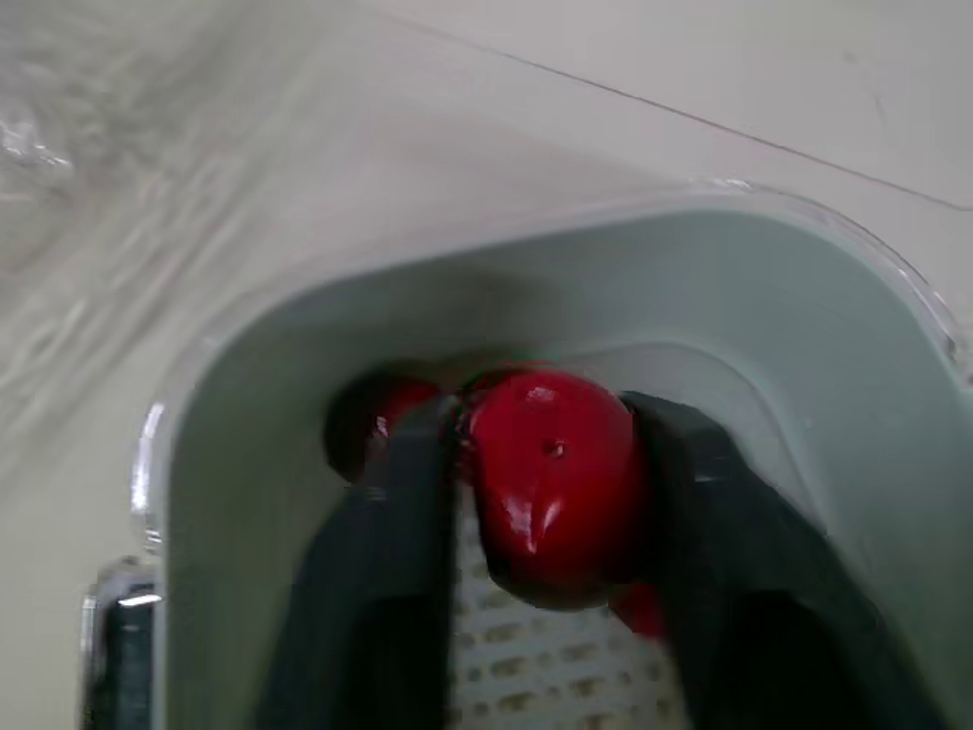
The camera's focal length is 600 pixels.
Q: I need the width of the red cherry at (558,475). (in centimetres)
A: Best guess: 2.2 cm.
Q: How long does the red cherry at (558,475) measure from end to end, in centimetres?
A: Roughly 3.2 cm at its longest.
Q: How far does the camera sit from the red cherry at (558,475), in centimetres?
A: Maybe 7.5 cm.
